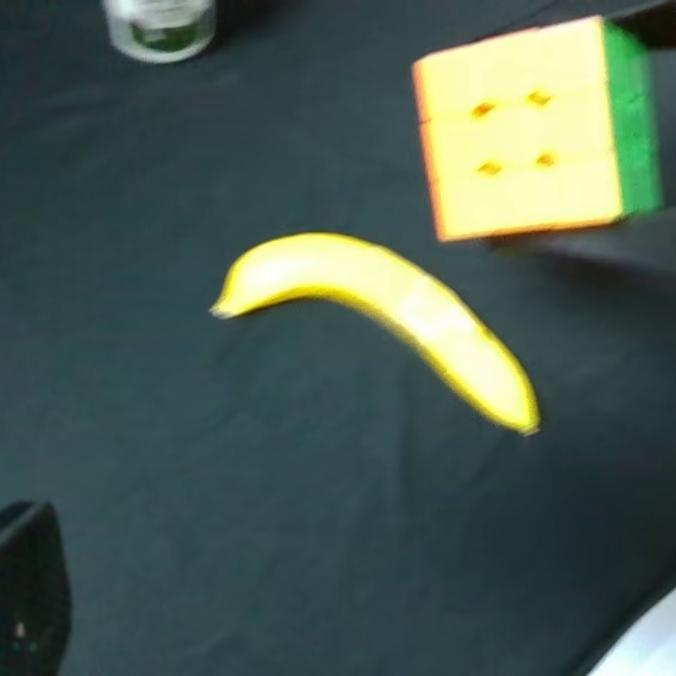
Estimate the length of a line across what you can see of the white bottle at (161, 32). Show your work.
Physical size ≈ 6.2 cm
Edge pixels: (109, 32), (216, 32)
Apparent size = 216 − 109 = 107 px
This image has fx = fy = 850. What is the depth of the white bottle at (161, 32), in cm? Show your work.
Depth = focal length × physical size ÷ apparent size = 850 × 6.2 ÷ 107 = 49.3 cm
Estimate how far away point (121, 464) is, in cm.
45.2
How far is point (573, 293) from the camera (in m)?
0.538
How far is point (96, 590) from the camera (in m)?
0.435
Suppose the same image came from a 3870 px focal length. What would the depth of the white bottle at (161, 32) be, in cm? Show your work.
Depth = focal length × physical size ÷ apparent size = 3870 × 6.2 ÷ 107 = 224.2 cm
